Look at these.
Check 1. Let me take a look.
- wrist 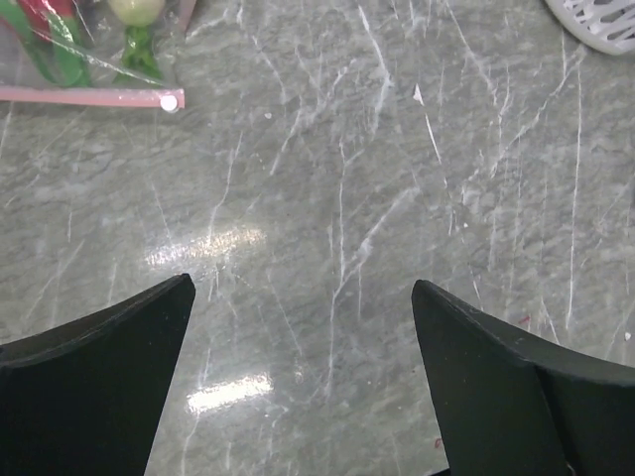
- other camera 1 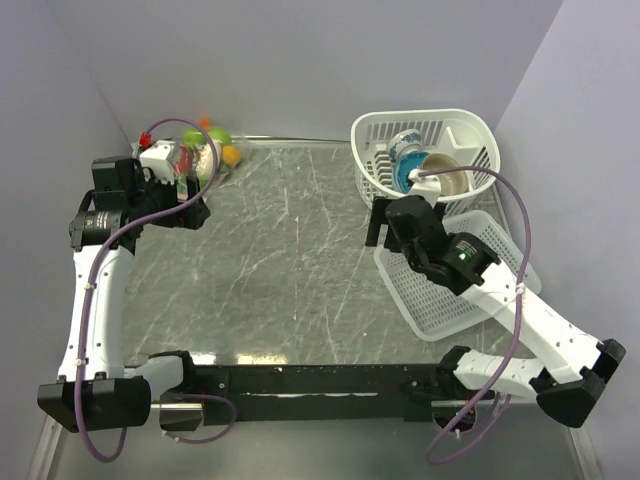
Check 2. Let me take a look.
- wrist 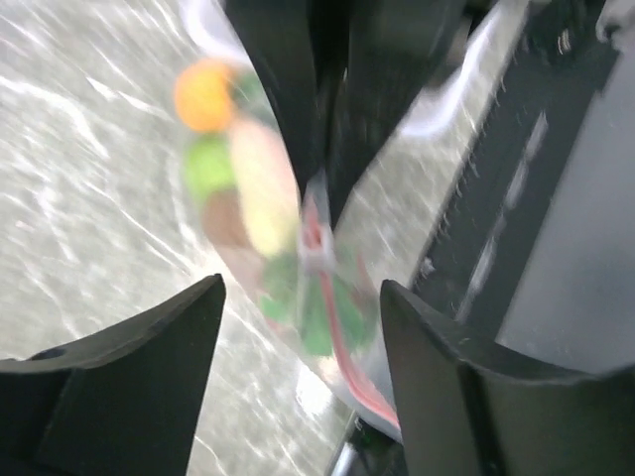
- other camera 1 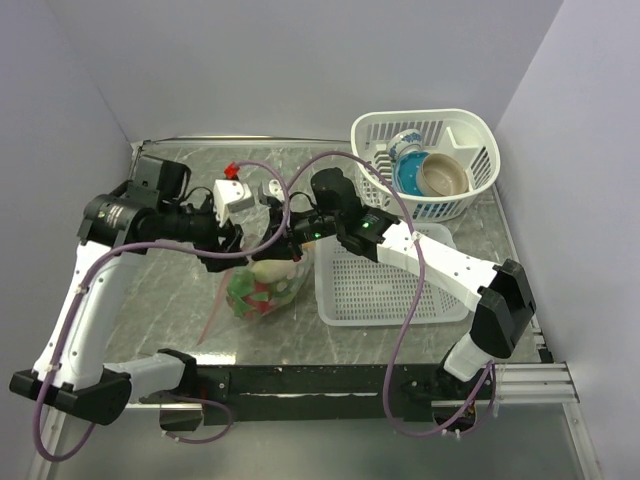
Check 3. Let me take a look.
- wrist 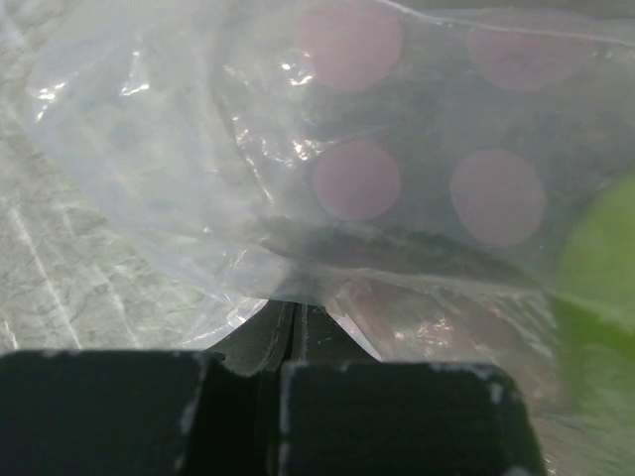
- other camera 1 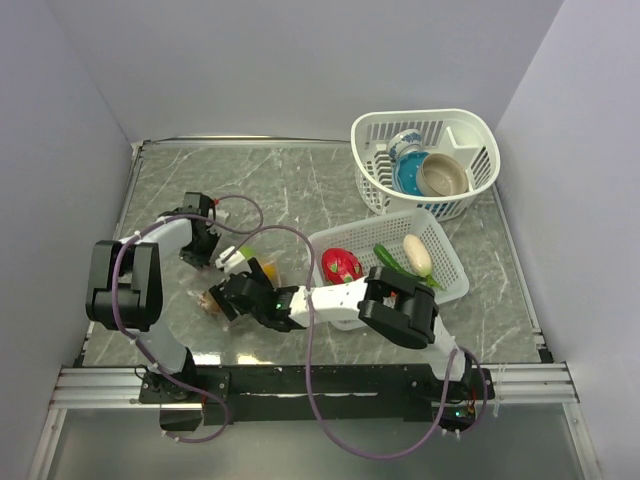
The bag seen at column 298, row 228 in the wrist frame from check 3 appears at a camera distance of 13 centimeters.
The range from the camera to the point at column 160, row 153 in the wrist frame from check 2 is 44 centimeters.
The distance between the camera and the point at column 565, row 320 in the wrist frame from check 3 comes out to 14 centimeters.
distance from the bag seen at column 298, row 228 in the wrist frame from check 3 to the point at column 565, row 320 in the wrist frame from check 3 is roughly 10 centimeters
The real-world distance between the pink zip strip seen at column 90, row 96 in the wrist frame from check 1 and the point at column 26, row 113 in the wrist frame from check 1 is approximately 10 centimeters.
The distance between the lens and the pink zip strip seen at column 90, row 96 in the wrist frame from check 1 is 36 centimeters.
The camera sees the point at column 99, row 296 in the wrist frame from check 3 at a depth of 18 centimeters.
